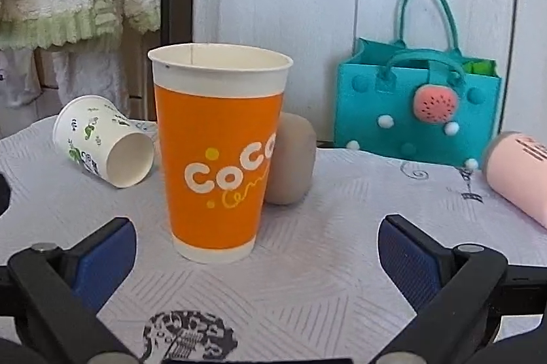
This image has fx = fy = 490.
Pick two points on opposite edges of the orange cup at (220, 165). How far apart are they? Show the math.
Actual size ≈ 14.5 cm
Endpoints: (220, 44), (220, 262)
Size in pixels = 262 - 44 = 218 px
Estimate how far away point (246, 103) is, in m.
0.273
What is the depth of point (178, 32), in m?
1.251
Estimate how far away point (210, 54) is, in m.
0.323
